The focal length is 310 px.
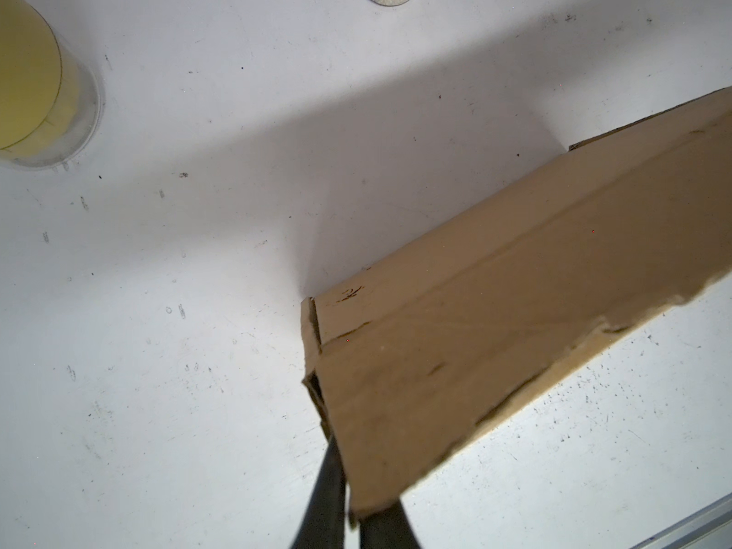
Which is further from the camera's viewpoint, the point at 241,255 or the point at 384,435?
the point at 241,255

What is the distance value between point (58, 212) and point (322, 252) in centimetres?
22.3

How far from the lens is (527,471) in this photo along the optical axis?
294 millimetres

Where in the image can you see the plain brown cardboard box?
(507, 309)

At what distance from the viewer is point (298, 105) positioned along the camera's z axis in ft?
0.895

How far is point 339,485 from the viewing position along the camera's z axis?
0.072m

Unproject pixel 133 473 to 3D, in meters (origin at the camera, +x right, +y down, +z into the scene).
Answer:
(-0.193, 0.154, 0.250)

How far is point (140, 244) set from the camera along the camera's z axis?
0.253m

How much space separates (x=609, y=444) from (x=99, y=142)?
1.721 ft

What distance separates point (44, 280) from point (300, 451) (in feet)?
0.829

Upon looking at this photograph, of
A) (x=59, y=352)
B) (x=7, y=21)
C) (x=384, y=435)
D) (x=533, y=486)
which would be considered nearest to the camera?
(x=384, y=435)

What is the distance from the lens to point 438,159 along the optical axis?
28.9 cm

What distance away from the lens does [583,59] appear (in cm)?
31.0

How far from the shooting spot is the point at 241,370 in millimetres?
263

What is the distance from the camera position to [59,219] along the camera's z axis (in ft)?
0.804

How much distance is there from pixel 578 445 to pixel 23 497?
0.479m

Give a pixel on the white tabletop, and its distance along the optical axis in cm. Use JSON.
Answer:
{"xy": [104, 355], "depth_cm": 24.8}

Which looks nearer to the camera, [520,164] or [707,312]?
[520,164]

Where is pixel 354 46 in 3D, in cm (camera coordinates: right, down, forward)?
(-1.1, -19.7, 28.0)
